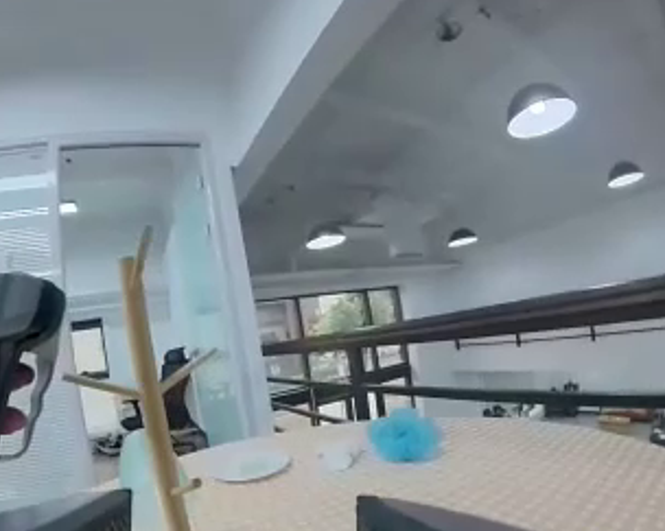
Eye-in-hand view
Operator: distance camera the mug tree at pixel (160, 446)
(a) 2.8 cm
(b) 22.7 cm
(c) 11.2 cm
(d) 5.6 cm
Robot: b
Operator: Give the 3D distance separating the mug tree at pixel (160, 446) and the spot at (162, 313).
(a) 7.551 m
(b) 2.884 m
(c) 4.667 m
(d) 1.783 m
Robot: c
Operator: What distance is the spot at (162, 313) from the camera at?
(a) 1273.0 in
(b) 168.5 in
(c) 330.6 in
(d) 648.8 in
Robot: b
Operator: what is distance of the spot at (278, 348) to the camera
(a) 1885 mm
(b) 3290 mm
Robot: a
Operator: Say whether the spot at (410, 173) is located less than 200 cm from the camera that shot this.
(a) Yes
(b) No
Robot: b
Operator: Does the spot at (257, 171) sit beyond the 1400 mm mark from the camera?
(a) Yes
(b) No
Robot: a
